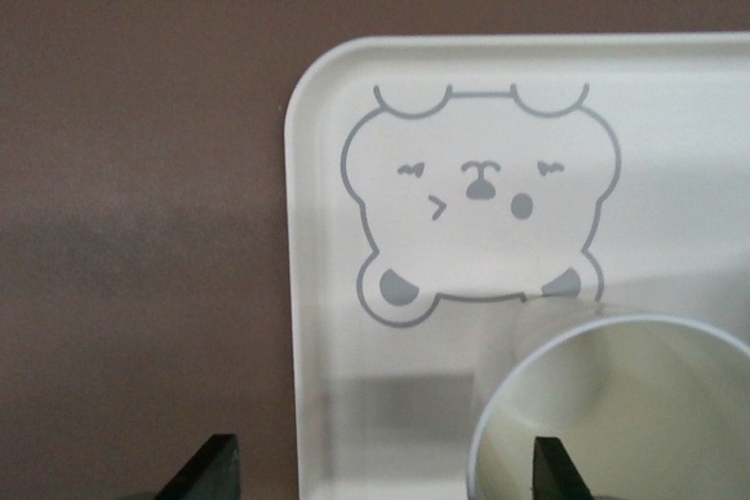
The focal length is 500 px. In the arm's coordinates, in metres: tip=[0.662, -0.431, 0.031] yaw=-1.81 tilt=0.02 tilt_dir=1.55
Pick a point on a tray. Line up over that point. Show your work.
Tray: at (697, 153)
Where the gripper would land: (392, 423)
Gap right in the picture ≈ 0.115 m
Gap up in the picture ≈ 0.102 m
Picture right, in the arm's axes = (cos(yaw), sin(yaw)) = (cos(-1.81), sin(-1.81)) = (-0.237, -0.972)
Picture up, in the arm's axes = (-sin(yaw), cos(yaw)) = (0.972, -0.237)
Move = gap right × picture right + gap up × picture up = 0.115 × (-0.237, -0.972) + 0.102 × (0.972, -0.237) = (0.072, -0.136) m
New position = tip + move = (0.662, -0.431) + (0.072, -0.136) = (0.734, -0.567) m
Distance to move = √(0.072² + (-0.136)²) = 0.154 m
Lined up to begin with (within 0.02 m)? 0.154 ≥ 0.02, so no
